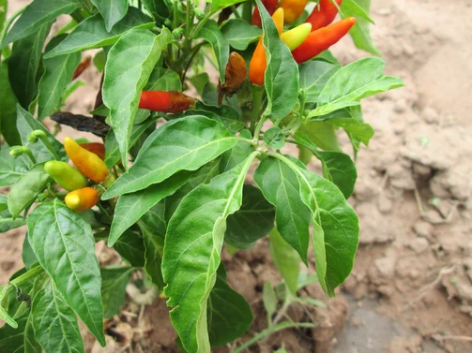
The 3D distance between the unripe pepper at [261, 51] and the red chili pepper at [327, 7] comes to 0.053 m.
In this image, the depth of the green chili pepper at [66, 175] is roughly 0.361 m.
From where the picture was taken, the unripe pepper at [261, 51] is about 0.364 m away.
